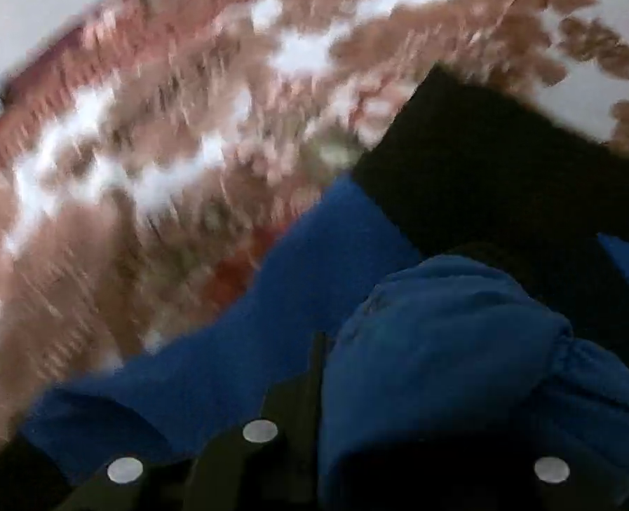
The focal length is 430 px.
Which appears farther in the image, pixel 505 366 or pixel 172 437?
pixel 172 437

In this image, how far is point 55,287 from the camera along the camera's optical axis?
1.007 feet

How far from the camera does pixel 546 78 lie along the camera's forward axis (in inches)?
11.38

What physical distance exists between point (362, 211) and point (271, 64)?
221 millimetres

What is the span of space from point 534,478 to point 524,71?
0.329 metres

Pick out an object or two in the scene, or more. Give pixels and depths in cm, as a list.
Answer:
- floral bed (200, 127): 35.0 cm

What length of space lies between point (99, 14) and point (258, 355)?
64.4cm

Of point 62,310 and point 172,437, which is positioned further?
point 62,310

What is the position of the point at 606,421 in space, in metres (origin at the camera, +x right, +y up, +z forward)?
(0.063, -0.037, 0.073)

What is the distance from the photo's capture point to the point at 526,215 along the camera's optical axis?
7.88 inches

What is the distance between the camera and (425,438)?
7.1 centimetres

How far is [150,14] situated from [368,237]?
0.505 meters

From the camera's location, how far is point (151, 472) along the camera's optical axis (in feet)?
0.226

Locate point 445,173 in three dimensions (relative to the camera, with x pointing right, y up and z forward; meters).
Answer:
(0.069, 0.043, 0.216)

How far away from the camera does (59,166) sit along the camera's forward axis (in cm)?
38.8

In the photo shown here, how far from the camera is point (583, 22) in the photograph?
0.304 metres

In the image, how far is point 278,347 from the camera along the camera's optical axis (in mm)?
212

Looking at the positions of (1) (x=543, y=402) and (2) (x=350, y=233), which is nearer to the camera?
(1) (x=543, y=402)
